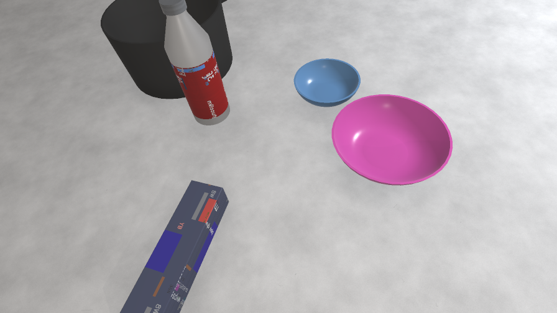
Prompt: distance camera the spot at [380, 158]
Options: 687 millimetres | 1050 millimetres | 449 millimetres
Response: 449 millimetres

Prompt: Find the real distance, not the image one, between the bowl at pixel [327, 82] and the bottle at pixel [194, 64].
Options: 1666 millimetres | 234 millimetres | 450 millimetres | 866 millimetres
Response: 234 millimetres

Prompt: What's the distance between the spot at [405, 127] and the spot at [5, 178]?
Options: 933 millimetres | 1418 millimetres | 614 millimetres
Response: 614 millimetres

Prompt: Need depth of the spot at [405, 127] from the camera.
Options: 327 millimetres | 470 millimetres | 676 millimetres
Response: 470 millimetres

